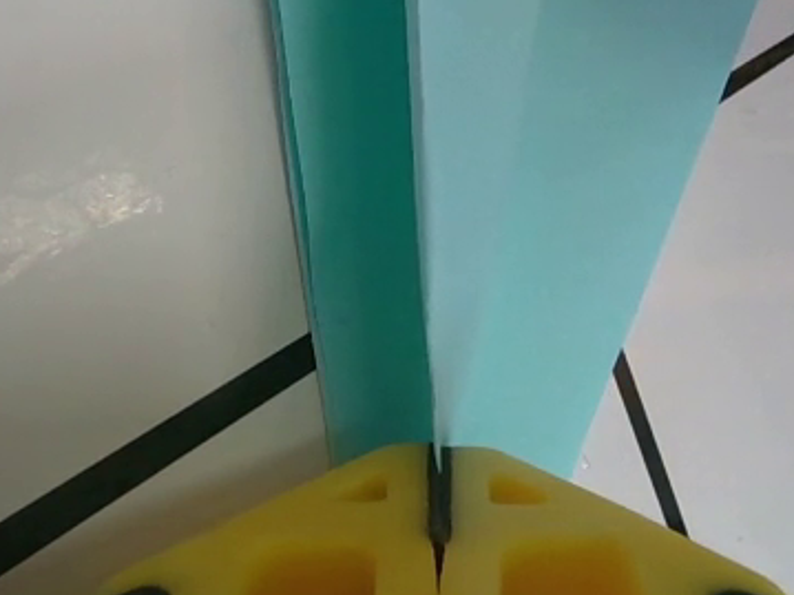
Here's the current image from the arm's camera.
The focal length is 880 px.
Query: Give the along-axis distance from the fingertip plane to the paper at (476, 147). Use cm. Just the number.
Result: 2.4
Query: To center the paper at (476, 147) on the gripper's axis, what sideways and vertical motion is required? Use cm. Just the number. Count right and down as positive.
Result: (0.4, -3.0)
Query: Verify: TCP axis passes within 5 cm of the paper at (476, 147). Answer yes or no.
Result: yes
